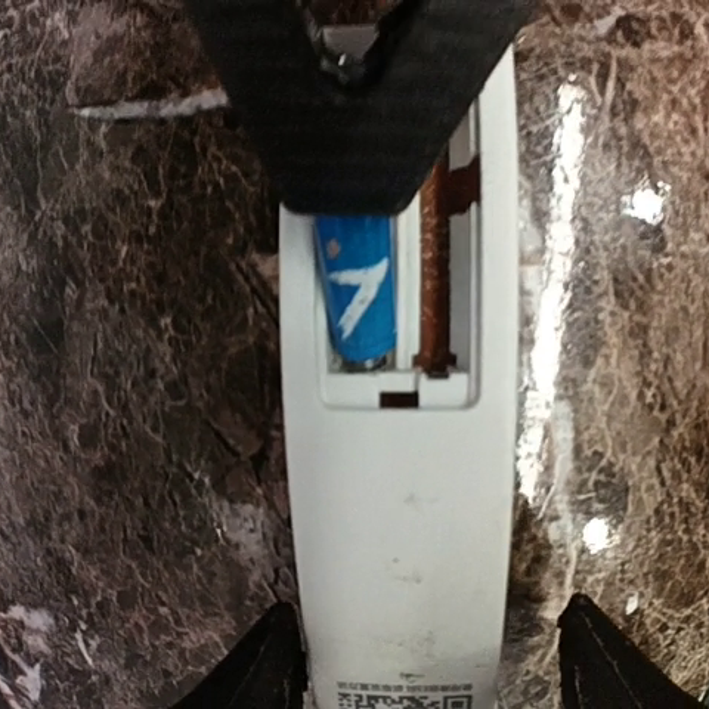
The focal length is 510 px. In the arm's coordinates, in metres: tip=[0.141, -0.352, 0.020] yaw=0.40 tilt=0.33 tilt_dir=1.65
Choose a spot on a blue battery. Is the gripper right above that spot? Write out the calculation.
Blue battery: at (355, 244)
Going straight down, the gripper lands at: (432, 625)
Error right in the image ≈ -0.011 m
Error up in the image ≈ 0.071 m
Image right, in the arm's axes = (cos(yaw), sin(yaw)) = (cos(0.40), sin(0.40)) = (0.921, 0.389)
Image up, in the arm's axes = (-sin(yaw), cos(yaw)) = (-0.389, 0.921)
Move = error right × image right + error up × image up = -0.011 × (0.921, 0.389) + 0.071 × (-0.389, 0.921) = (-0.038, 0.061) m
Goal = tip + move = (0.141, -0.352) + (-0.038, 0.061) = (0.103, -0.291) m
Distance to move = √((-0.038)² + 0.061²) = 0.072 m
Lined up (within 0.02 m)? 0.072 ≥ 0.02, so no
